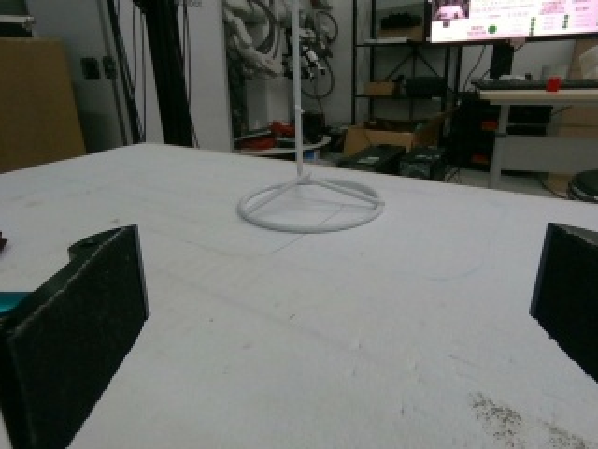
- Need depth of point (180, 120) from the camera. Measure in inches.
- 42.5 inches
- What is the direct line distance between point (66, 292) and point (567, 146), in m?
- 1.978 metres
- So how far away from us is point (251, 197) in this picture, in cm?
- 40.5 centimetres
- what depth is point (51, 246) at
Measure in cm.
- 32.2 centimetres
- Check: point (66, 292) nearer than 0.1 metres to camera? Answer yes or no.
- Yes
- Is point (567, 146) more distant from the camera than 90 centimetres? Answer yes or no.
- Yes
